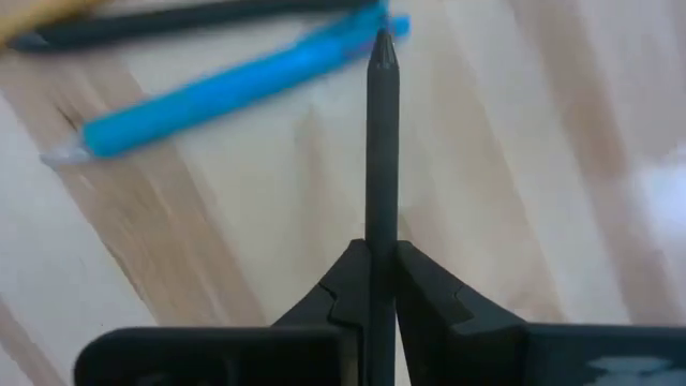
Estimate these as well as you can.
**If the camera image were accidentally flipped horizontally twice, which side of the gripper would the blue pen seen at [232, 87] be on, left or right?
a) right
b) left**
b) left

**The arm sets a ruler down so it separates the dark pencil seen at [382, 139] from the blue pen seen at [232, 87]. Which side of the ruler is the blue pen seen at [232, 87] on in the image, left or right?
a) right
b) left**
b) left

